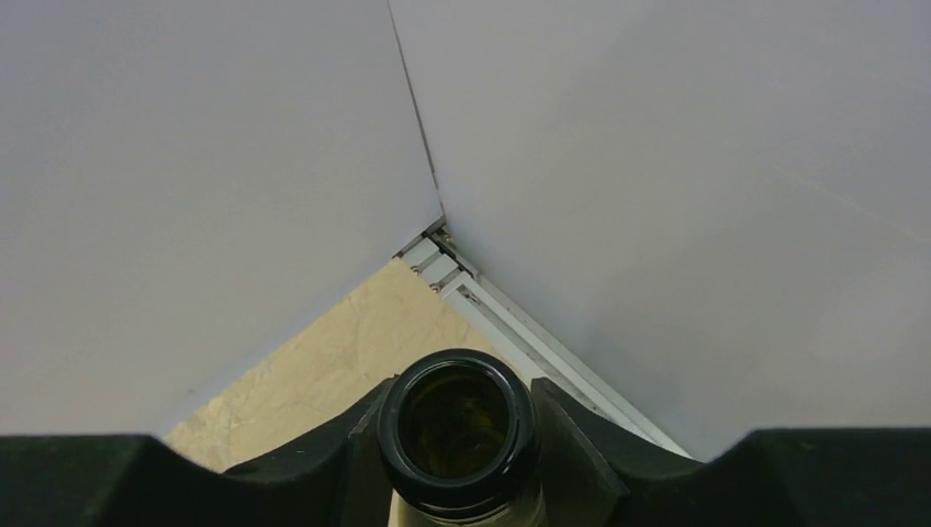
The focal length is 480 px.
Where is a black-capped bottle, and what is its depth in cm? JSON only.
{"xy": [457, 417], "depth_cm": 10.6}
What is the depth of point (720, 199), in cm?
20.7
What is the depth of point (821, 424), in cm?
24.5
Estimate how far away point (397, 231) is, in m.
0.461
